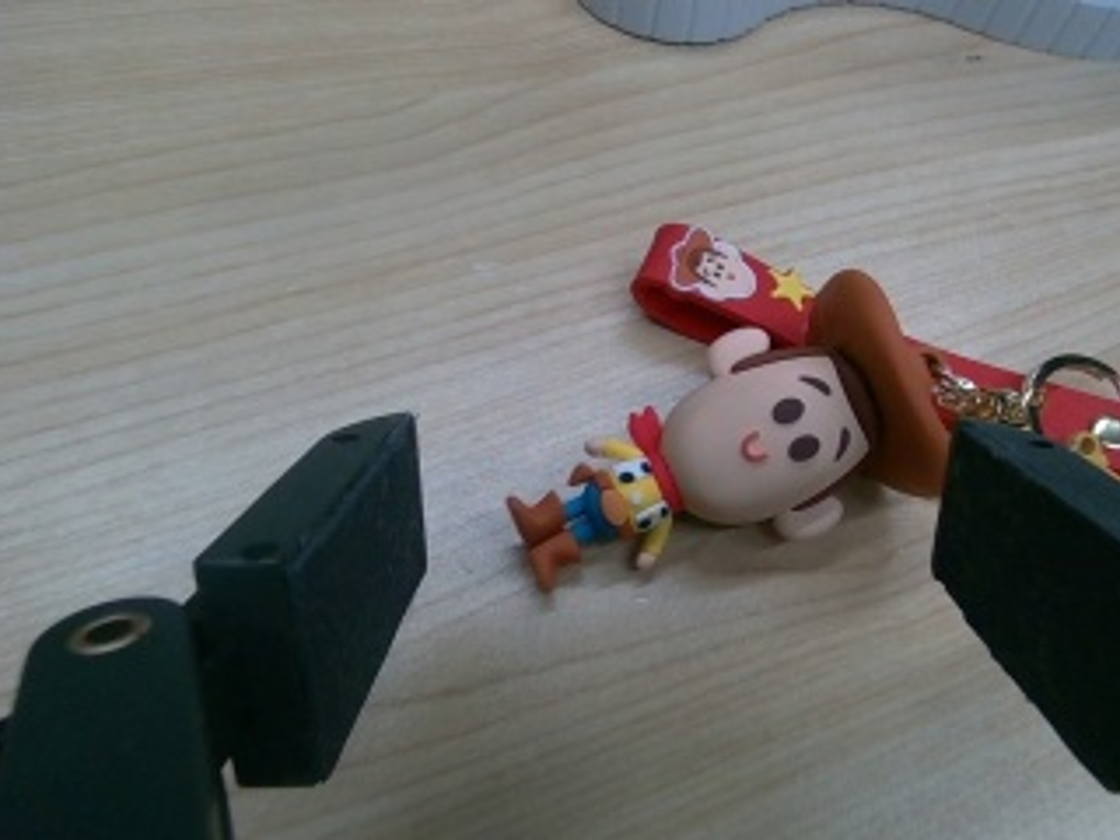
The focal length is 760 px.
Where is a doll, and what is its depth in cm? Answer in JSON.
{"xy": [806, 414], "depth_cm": 12.0}
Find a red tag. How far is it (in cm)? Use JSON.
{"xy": [708, 288], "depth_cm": 14.4}
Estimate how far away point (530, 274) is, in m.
0.159
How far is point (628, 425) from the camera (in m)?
0.143
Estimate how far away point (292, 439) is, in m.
0.134
